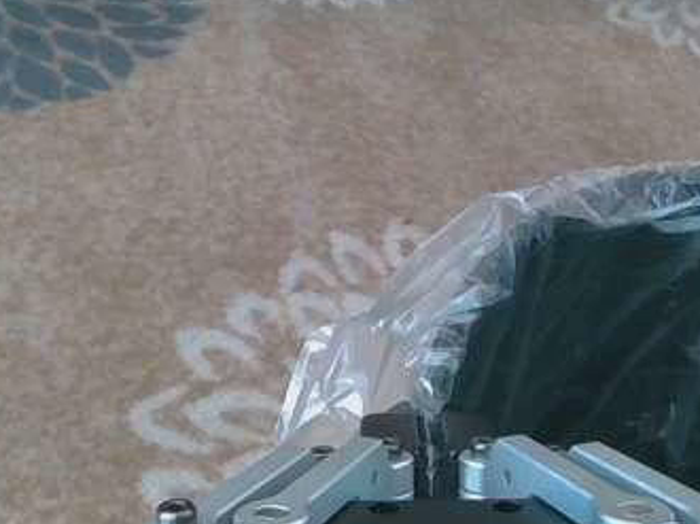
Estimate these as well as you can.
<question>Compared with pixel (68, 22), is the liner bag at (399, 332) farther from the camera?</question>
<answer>nope</answer>
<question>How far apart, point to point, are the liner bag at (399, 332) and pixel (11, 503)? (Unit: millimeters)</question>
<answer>About 332 millimeters.</answer>
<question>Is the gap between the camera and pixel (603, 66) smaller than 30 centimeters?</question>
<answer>nope</answer>
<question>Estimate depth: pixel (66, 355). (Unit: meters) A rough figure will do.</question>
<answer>Pixel (66, 355) sits about 0.52 meters away.</answer>
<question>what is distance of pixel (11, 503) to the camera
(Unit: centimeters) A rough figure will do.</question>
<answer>Pixel (11, 503) sits about 45 centimeters away.</answer>
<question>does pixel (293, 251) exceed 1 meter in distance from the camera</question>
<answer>nope</answer>
